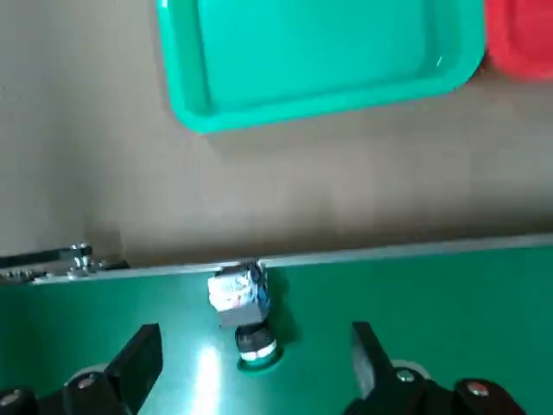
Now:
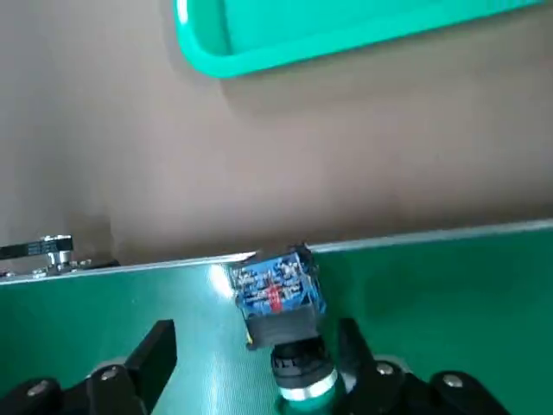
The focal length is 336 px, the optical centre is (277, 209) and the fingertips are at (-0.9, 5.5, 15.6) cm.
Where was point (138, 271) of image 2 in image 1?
[143, 276]
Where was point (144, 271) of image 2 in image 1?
[147, 277]
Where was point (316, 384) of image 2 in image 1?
[262, 349]
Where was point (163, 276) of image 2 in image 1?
[162, 280]
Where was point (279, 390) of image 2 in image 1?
[240, 353]
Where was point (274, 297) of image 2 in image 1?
[235, 298]
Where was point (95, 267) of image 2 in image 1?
[110, 268]
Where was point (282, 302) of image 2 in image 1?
[240, 301]
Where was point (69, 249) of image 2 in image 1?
[89, 254]
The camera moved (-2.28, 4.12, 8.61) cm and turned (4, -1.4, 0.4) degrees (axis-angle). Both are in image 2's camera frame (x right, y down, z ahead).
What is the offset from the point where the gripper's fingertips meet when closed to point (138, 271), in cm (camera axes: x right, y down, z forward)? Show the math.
In image 1: (143, 276)
Lens distortion: small
Corrected for the turn = (143, 276) rotated by (-4, 1.4, -0.4) degrees = (151, 301)
Parallax in y = 301 - 271 = 30 px
Pixels from centre = 301 - 209 = 92 px
Depth = (focal length * move down - pixels from centre * move ahead) / parallax = (336 * 4.12 - 92 * 8.61) / 30 = (1384.32 - 792.12) / 30 = 592.2 / 30 = 19.7 cm
Right of the camera = (x - centre x) * depth / focal length = (138 - 277) * 19.7 / 336 = -8.1 cm
Down from the camera = (y - centre y) * depth / focal length = (271 - 209) * 19.7 / 336 = 3.6 cm
Offset = (right, down, depth) - fingertips = (-8.1, 3.6, 19.7) - (-0.9, 5.5, 15.6) = (-7.2, -1.9, 4.1) cm
Between the fingers? no
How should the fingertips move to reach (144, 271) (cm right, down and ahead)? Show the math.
In image 1: (147, 277)
Lens distortion: small
Corrected for the turn = (147, 277) rotated by (-4, 1.4, -0.4) degrees = (155, 302)
Parallax in y = 302 - 271 = 31 px
Pixels from centre = 302 - 209 = 93 px
Depth = (focal length * move down - pixels from centre * move ahead) / parallax = (336 * 4.12 - 93 * 8.61) / 31 = (1384.32 - 800.73) / 31 = 583.59 / 31 = 18.8 cm
Right of the camera = (x - centre x) * depth / focal length = (144 - 277) * 18.8 / 336 = -7.4 cm
Down from the camera = (y - centre y) * depth / focal length = (271 - 209) * 18.8 / 336 = 3.5 cm
Offset = (right, down, depth) - fingertips = (-7.4, 3.5, 18.8) - (-0.9, 5.5, 15.6) = (-6.5, -2.0, 3.2) cm
Between the fingers? no
